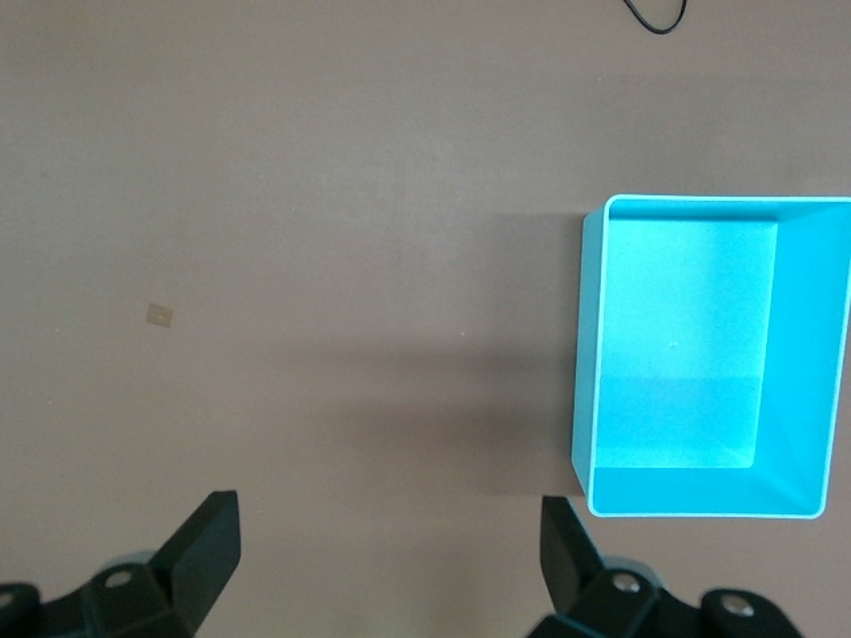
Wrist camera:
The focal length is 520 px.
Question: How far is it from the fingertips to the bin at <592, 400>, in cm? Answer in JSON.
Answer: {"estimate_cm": 39.4}

